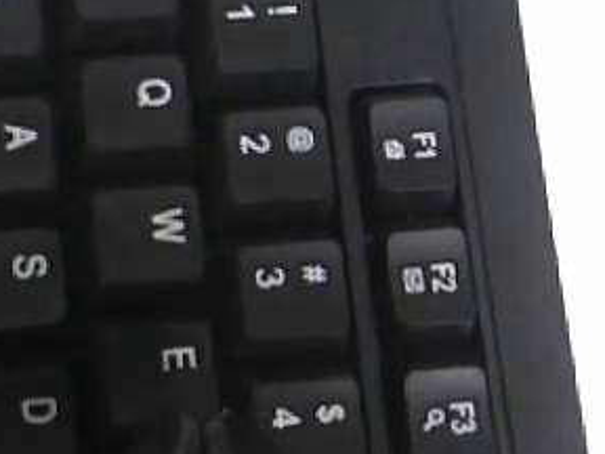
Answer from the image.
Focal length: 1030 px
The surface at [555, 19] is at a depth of 17.7 cm.
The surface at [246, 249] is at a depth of 13.9 cm.
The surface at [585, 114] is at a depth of 17.5 cm.
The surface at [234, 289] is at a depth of 13.9 cm.
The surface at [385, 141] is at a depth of 14.5 cm.
